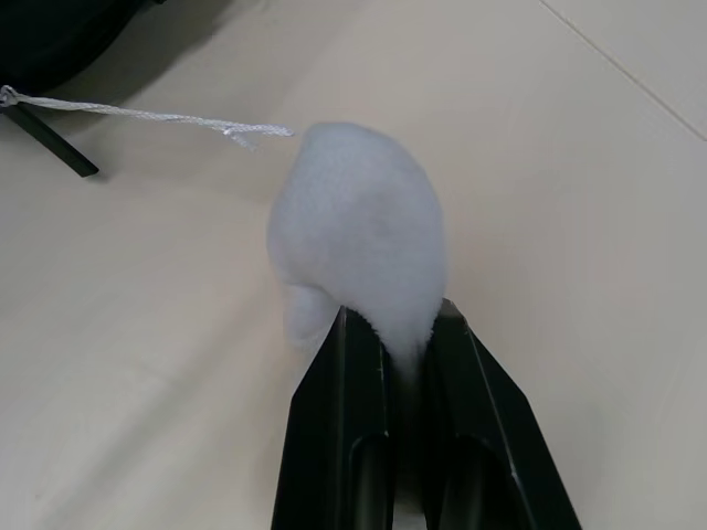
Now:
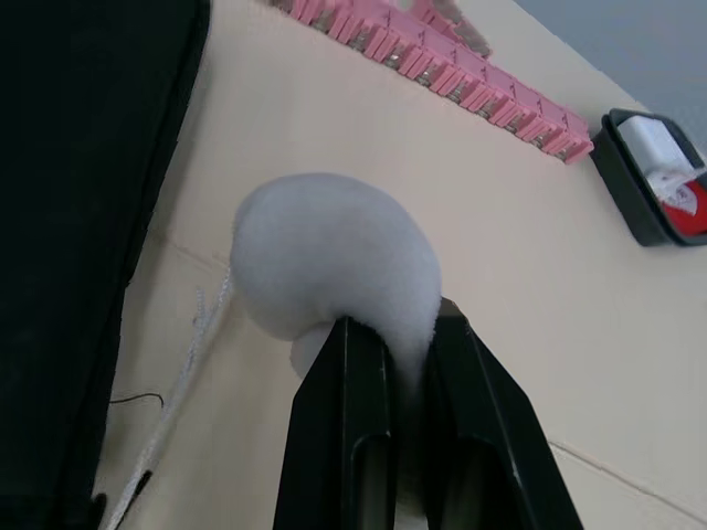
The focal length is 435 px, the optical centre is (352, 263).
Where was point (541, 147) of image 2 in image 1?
out of view
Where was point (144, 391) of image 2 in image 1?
out of view
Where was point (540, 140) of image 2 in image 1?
out of view
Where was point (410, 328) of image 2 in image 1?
moved
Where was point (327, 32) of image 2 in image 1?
out of view
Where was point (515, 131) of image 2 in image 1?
out of view
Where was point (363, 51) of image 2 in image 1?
out of view
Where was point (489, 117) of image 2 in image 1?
out of view
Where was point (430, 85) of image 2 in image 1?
out of view
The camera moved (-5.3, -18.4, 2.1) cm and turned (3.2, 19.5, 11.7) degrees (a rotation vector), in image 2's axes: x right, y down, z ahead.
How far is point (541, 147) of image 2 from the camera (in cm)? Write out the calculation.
Same point in image 1: out of view, so can't triangulate
Depth by eye ≈ 32.0 cm
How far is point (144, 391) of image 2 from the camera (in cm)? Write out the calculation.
Same point in image 1: out of view, so can't triangulate
Depth by eye ≈ 12.9 cm
